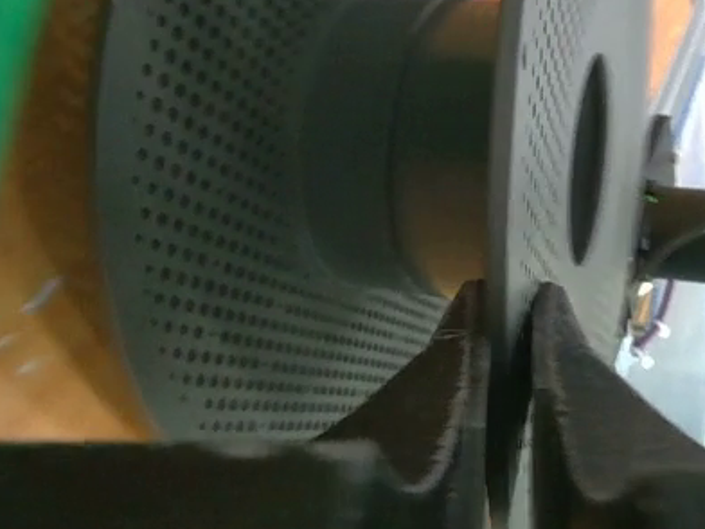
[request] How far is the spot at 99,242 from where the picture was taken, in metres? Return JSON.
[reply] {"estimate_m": 0.157}
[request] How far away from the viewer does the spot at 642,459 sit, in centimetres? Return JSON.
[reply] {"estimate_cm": 7.1}
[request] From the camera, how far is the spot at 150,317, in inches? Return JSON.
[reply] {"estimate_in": 6.7}
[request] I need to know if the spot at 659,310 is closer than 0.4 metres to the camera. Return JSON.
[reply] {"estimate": false}
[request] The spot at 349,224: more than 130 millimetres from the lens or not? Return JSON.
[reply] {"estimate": true}
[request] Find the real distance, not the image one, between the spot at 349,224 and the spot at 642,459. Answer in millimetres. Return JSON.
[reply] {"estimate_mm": 135}
